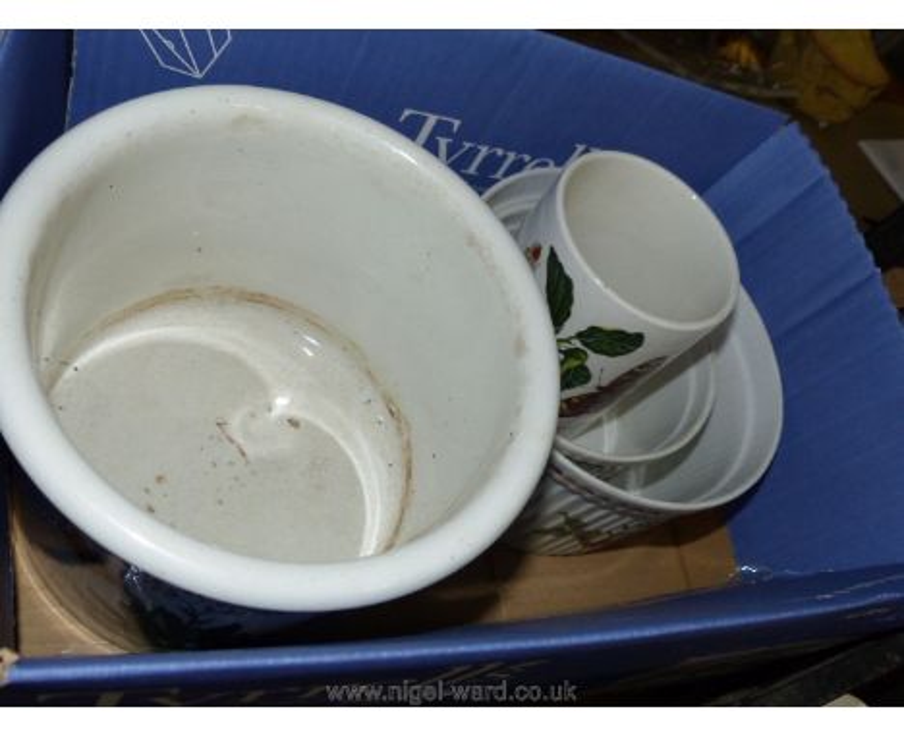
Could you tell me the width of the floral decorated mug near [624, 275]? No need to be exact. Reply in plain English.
Maybe 7 cm.
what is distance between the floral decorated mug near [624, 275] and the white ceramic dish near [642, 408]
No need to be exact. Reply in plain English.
Close to 6 cm.
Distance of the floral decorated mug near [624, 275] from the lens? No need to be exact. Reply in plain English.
Close to 66 cm.
